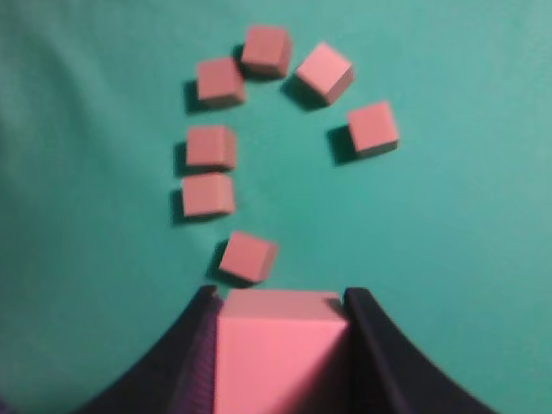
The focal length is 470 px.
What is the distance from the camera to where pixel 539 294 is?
32.8 cm

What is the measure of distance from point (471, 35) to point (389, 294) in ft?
0.686

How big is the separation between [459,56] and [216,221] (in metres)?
0.232

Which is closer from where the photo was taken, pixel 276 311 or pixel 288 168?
pixel 276 311

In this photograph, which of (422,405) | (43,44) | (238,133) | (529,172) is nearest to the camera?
(422,405)

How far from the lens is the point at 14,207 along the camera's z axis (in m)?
0.446

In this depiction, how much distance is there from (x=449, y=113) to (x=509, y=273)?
0.406ft

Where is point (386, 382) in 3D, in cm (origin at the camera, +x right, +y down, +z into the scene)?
(1.8, 2.9, 7.8)

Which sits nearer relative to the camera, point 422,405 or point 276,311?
point 422,405

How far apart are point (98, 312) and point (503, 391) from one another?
0.316 meters

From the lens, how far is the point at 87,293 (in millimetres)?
414

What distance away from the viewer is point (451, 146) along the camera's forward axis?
13.89 inches

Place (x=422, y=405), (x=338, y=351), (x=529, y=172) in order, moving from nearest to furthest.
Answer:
1. (x=422, y=405)
2. (x=338, y=351)
3. (x=529, y=172)

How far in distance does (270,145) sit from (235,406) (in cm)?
29.4

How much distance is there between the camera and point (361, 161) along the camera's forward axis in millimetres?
367

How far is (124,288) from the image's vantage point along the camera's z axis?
0.405 metres

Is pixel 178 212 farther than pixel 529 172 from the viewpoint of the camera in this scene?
Yes

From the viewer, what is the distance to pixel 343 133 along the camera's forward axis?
1.217ft

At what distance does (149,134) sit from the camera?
0.417 metres

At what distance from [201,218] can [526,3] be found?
305mm

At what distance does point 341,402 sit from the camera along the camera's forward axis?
0.104 metres

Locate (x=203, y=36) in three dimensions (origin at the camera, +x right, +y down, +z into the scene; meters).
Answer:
(-0.065, -0.151, 0.415)

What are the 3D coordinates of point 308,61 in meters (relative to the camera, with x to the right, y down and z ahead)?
(0.025, -0.112, 0.359)
